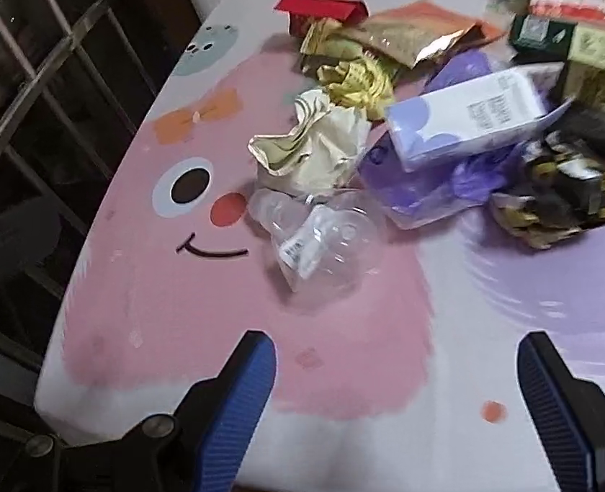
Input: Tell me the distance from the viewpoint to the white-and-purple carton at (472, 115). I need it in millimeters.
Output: 242 millimeters
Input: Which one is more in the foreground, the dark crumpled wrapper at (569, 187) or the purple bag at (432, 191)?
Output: the dark crumpled wrapper
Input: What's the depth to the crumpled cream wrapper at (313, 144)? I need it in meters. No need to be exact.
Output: 0.32 meters
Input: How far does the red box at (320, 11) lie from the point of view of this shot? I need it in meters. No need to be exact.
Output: 0.43 meters
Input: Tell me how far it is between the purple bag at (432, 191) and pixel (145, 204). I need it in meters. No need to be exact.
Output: 0.29 meters
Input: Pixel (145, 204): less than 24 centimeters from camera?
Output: nope
